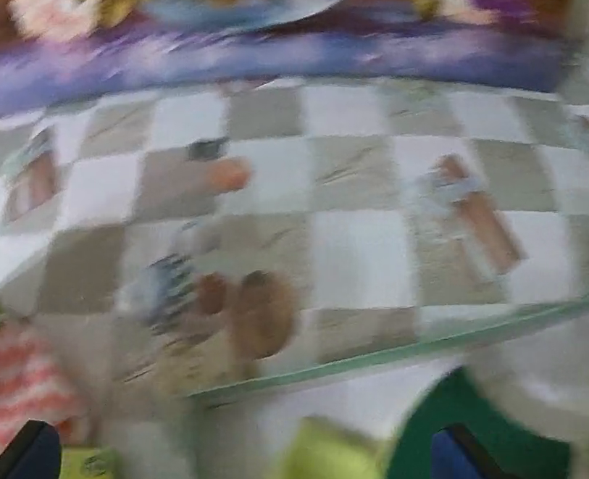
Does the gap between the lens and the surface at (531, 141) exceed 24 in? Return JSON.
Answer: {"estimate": false}
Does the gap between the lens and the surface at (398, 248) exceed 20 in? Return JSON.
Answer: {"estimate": false}
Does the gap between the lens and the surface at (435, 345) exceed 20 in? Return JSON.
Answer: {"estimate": false}
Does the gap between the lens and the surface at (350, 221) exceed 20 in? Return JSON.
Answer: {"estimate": false}
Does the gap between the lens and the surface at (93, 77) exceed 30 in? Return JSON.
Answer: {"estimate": false}
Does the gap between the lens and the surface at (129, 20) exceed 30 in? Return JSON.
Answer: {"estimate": false}
